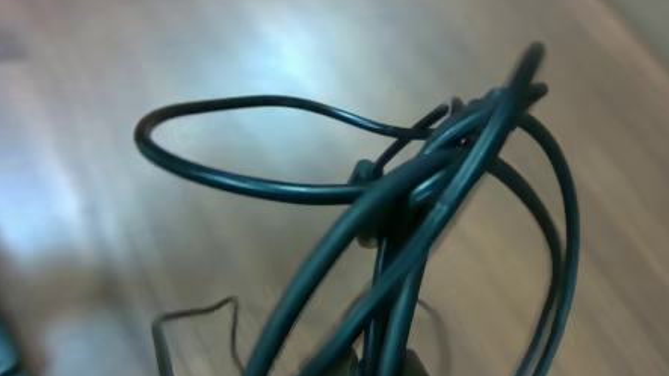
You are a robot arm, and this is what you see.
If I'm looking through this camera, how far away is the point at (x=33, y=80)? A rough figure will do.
It's 0.55m away.

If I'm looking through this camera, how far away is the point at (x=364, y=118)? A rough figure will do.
It's 0.54m away.

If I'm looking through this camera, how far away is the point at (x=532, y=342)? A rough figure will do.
It's 0.46m away.

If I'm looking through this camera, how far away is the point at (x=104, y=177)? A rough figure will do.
It's 0.52m away.

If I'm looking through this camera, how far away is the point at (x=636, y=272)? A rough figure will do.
It's 0.48m away.

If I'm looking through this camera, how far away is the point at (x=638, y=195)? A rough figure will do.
It's 0.50m away.

